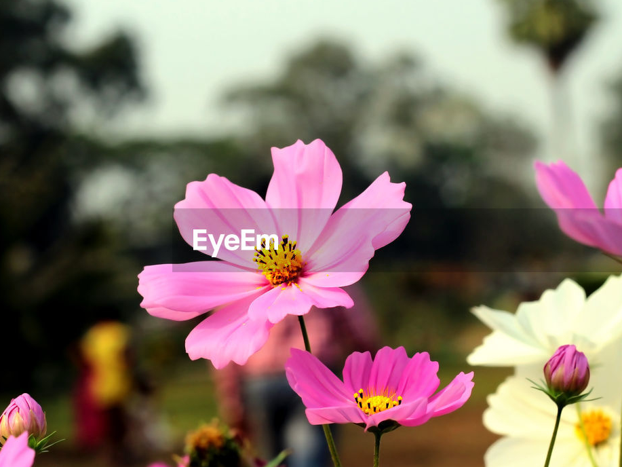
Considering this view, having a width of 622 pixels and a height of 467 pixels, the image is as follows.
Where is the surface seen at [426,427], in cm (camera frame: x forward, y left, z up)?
(771, -94, -157)

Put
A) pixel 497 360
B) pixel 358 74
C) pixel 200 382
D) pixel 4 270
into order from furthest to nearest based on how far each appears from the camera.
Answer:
pixel 358 74, pixel 200 382, pixel 4 270, pixel 497 360

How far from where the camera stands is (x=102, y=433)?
6.60m

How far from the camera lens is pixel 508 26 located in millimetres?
20178

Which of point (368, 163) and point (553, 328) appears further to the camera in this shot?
point (368, 163)

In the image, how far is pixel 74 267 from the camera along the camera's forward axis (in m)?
7.78

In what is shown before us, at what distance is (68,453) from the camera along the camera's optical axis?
7094 mm

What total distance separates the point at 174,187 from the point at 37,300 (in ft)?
55.5

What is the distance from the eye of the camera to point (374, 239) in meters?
0.27

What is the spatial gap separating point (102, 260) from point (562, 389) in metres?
7.79

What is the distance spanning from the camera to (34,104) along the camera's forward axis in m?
20.5

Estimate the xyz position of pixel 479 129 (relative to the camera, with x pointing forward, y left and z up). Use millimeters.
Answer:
(26375, -4668, 2878)

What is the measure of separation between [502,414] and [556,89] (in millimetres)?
22745

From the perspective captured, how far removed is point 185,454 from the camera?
0.48m

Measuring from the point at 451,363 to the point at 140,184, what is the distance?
47.8 feet

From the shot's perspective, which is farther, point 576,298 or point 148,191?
point 148,191

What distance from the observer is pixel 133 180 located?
2385 cm

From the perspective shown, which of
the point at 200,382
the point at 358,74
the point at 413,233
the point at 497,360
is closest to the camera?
the point at 497,360

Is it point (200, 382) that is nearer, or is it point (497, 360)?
point (497, 360)

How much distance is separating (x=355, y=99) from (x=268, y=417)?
25056mm

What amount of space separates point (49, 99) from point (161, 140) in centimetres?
401

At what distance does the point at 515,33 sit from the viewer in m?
19.9

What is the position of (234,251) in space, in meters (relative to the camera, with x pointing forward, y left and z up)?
(0.32, 0.03, -0.01)
